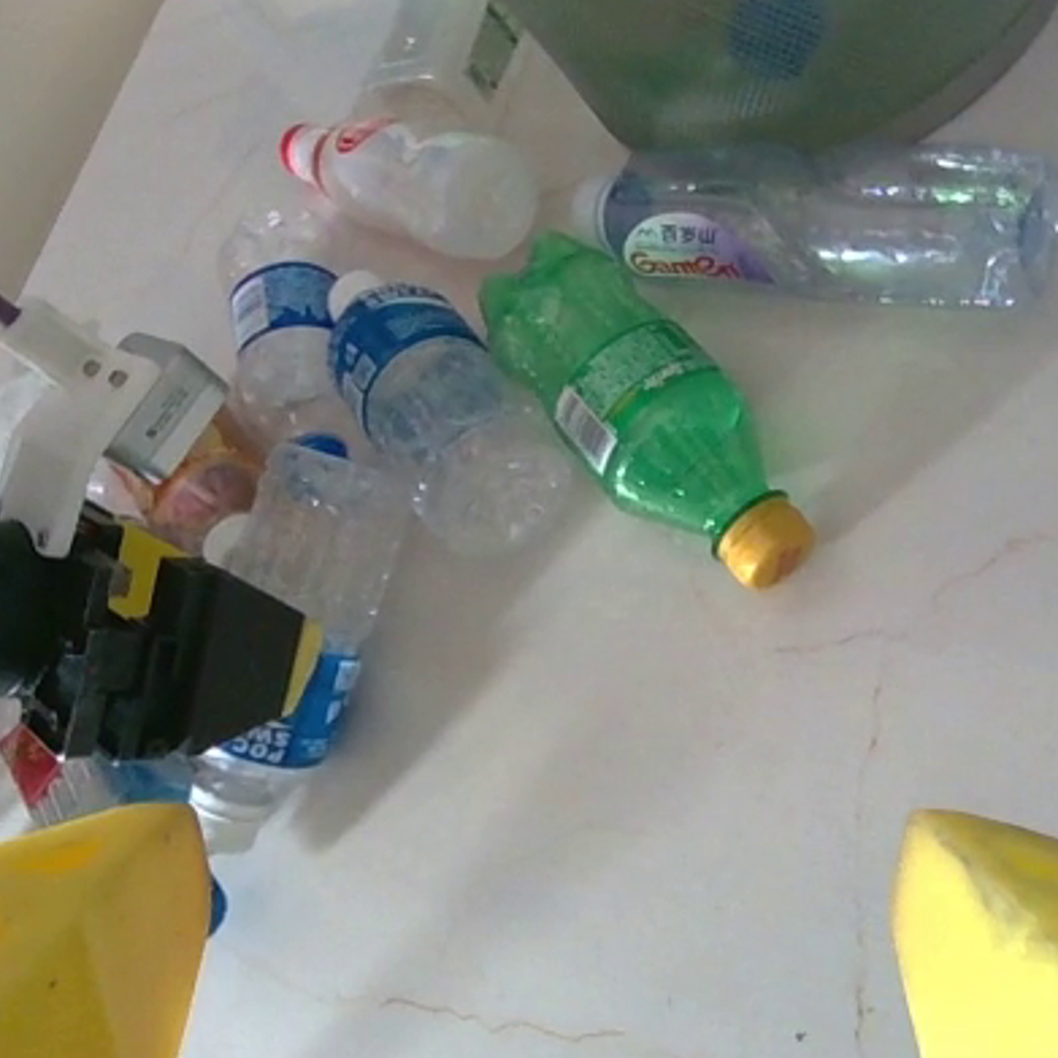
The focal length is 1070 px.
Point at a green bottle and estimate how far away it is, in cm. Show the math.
Location: (639, 399)
Edges: (589, 467), (714, 363)
Size in the image = sqrt((714 - 589)^2 + (467 - 363)^2) = 163 px
True size ≈ 5.6 cm
Distance from the camera = focal length * true size / size in the image = 1070 * 5.6 / 163 = 36.8 cm
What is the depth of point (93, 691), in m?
0.317
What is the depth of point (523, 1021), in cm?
35.2
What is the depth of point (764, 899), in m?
0.327
